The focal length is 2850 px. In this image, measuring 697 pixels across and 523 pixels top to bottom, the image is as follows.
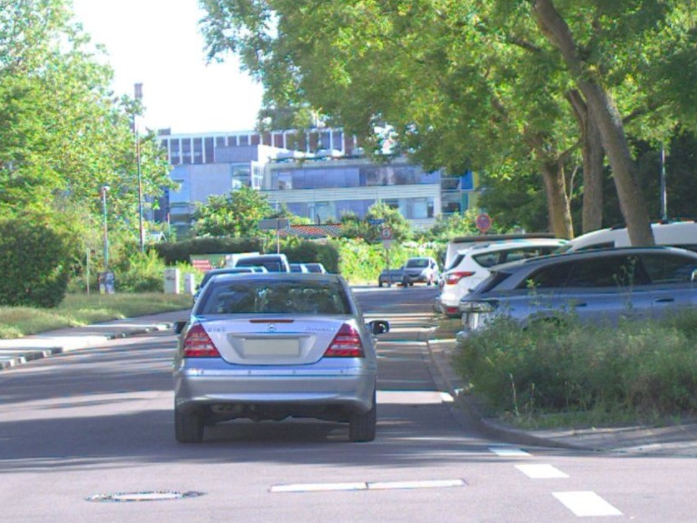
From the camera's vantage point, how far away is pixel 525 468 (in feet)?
67.2

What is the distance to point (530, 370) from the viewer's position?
89.2ft

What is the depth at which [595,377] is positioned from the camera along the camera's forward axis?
85.8 ft

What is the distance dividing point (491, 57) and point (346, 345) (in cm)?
3293

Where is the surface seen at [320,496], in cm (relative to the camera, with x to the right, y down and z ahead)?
(-18, 148, 1808)

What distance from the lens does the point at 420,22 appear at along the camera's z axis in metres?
53.3

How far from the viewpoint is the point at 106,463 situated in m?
21.9

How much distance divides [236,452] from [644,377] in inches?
170

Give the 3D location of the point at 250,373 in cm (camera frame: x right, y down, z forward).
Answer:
(-77, 88, 2251)

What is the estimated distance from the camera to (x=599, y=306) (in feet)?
97.5

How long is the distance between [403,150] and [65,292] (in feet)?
43.3

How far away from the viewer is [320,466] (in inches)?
836

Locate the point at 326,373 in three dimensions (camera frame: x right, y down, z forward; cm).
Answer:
(-18, 88, 2253)

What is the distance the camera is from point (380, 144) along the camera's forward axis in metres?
72.2

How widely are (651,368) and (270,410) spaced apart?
446 cm

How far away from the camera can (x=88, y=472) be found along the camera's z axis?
21033 millimetres
